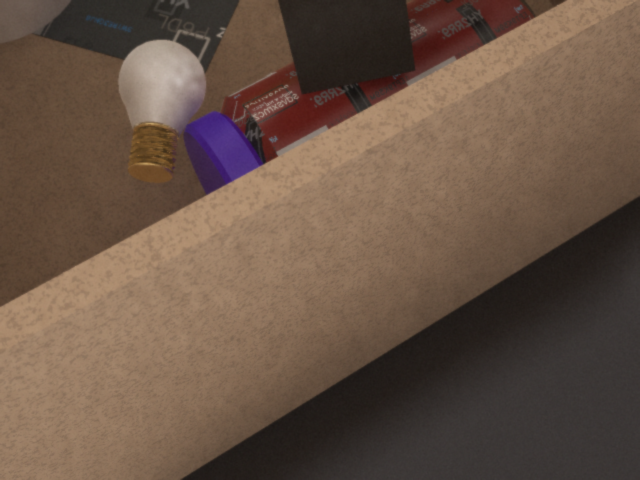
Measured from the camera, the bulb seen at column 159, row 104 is 32.0 centimetres away.
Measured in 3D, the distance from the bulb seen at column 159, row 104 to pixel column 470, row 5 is 12.2 centimetres.
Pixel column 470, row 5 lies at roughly 33.6 centimetres from the camera.
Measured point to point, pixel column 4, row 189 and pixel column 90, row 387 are 19.2 centimetres apart.
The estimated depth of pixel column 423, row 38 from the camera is 32.9 centimetres.
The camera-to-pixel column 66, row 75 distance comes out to 40.2 centimetres.
